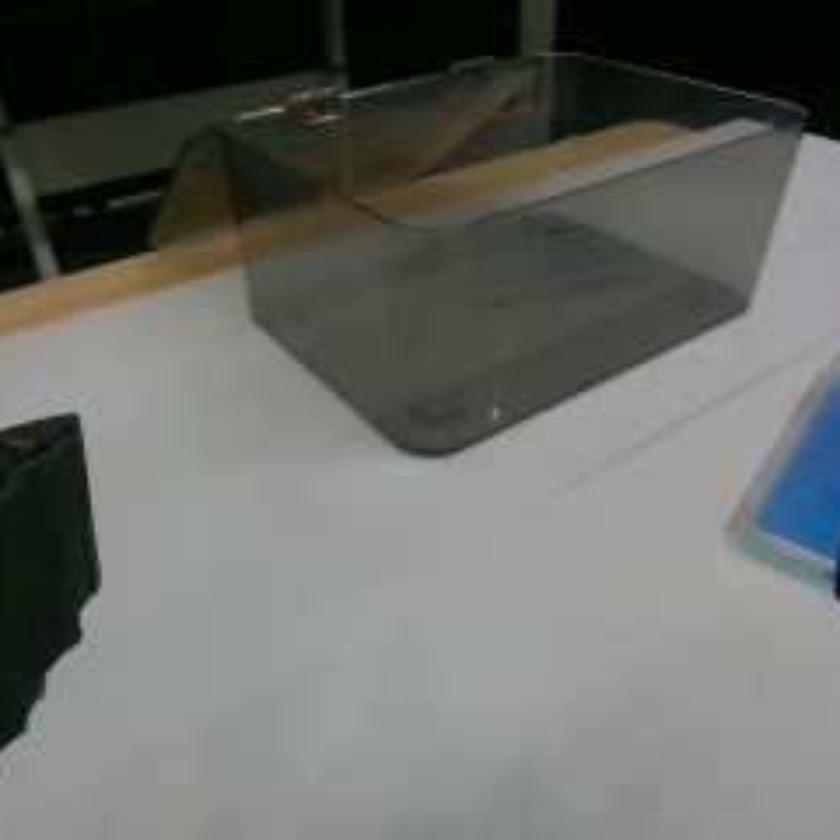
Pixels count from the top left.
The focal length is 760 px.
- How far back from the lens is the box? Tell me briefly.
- Estimated at 25.7 cm.
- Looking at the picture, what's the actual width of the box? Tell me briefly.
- Approximately 25.9 cm.
